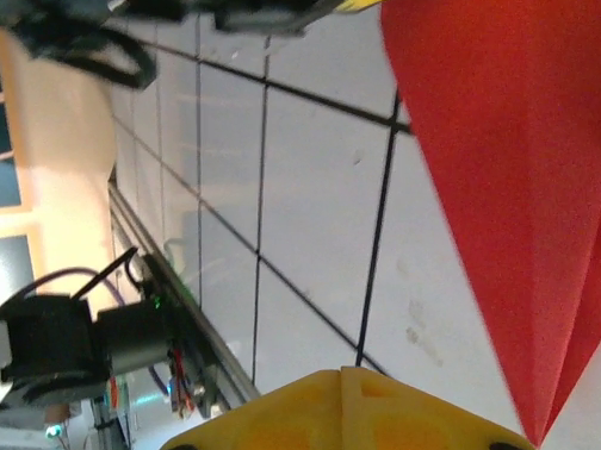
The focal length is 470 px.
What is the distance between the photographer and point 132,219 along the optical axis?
582 millimetres

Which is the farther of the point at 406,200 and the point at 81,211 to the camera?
the point at 81,211

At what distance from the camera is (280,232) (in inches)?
9.96

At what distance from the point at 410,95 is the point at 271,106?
0.337ft

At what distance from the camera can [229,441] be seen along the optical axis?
66 mm

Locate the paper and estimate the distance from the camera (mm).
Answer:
(544, 108), 115 mm

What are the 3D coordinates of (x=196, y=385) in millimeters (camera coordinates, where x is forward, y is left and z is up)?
(404, 88, -135)

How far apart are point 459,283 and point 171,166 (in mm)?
315

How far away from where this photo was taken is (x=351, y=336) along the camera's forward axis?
21.0 cm

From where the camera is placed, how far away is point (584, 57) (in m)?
0.10

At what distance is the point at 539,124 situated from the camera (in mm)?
117

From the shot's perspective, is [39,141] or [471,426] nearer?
[471,426]

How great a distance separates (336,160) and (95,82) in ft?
1.79

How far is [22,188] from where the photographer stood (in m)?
0.64

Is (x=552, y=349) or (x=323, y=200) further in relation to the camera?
(x=323, y=200)

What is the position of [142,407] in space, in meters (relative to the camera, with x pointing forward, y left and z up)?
(0.719, 0.236, -0.274)

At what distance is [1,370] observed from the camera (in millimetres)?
355

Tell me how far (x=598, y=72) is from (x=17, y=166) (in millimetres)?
685
